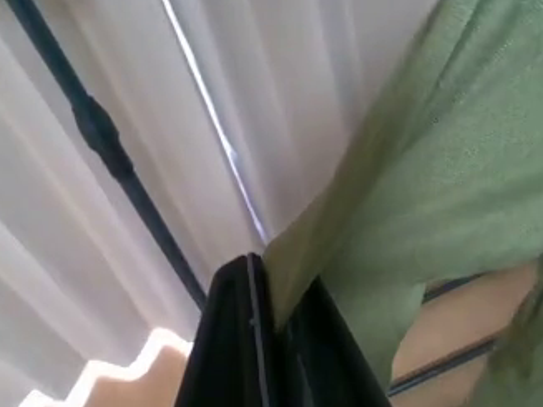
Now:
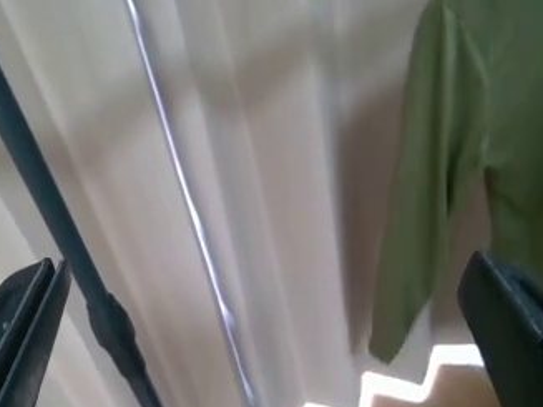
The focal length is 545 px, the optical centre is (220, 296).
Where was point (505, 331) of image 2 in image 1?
on the gripper
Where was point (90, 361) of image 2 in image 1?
[104, 199]
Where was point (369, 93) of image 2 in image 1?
out of view
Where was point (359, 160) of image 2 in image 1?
out of view
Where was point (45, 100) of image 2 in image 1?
out of view
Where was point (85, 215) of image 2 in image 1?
[82, 52]
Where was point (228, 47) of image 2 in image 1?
out of view
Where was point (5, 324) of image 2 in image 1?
on the gripper
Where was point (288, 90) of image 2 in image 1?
out of view
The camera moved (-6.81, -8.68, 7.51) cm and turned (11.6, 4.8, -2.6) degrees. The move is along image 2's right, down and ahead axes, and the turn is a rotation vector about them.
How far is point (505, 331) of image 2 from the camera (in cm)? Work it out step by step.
Match in image 1: it moves with the camera, so can't triangulate
Estimated depth ≈ 13.8 cm
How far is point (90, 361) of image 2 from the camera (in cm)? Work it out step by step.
Match in image 1: (104, 199)
Lens distortion: small
With the camera's turn undone = (104, 199) rotated by (-11.6, -4.8, 2.6) degrees = (60, 303)
Disparity in y = 303 - 361 = -58 px
Pixels from centre = 303 - 296 = 7 px
Depth = (focal length * move down - pixels from centre * move ahead) / disparity = (545 * (-8.68) - 7 * 7.51) / (-58) = (-4730.6 - 52.57) / (-58) = -4783.17 / (-58) = 82.5 cm
